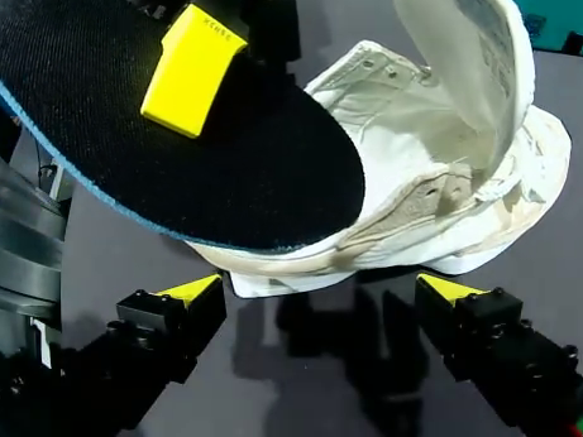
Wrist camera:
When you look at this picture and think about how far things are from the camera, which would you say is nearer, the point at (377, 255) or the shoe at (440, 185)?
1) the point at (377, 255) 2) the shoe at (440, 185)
2
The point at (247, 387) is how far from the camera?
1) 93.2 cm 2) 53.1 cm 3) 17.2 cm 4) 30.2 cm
3
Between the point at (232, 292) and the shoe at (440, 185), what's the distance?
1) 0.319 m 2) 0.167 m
2
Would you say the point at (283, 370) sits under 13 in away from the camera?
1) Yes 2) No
1
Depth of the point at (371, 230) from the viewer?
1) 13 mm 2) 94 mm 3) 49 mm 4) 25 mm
2
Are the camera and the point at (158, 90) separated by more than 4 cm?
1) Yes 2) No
1
